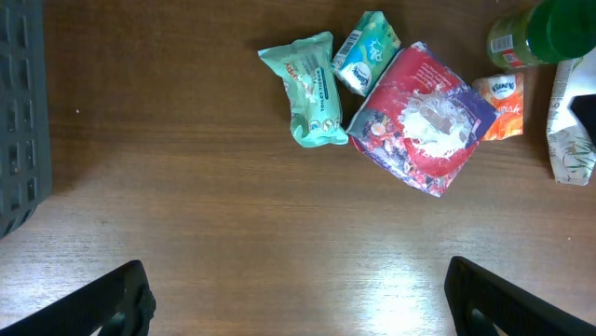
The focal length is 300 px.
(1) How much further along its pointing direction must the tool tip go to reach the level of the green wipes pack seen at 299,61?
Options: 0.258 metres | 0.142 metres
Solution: 0.258 metres
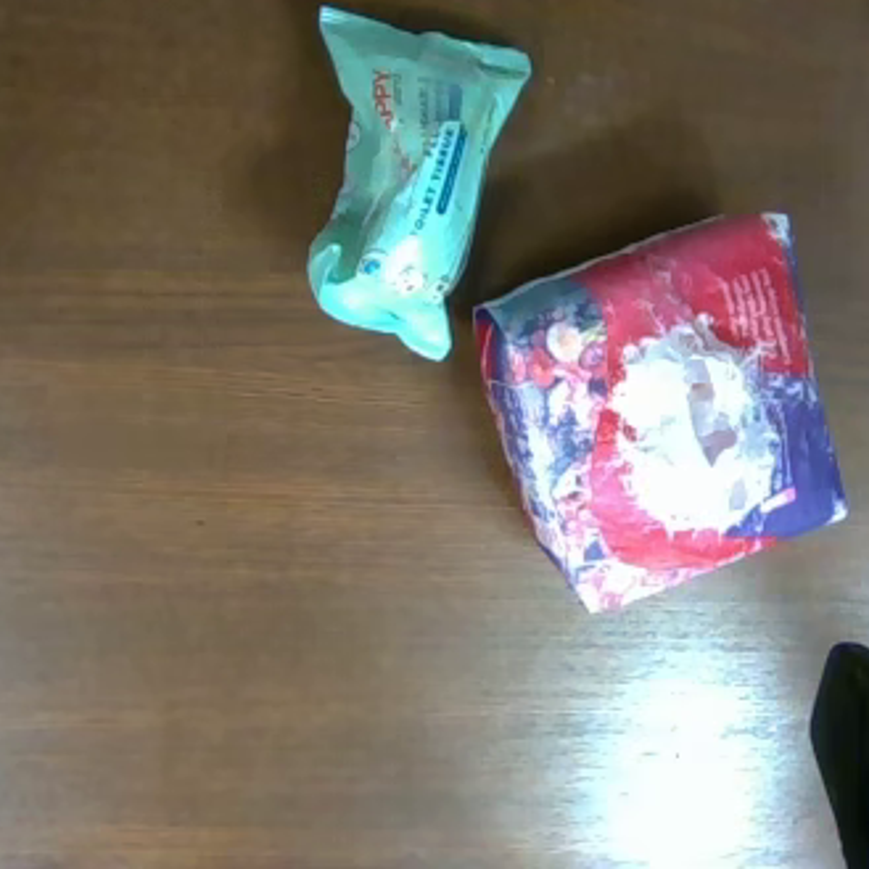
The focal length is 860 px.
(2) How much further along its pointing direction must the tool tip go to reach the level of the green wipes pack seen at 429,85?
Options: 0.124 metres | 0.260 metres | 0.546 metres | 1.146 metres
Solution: 0.260 metres
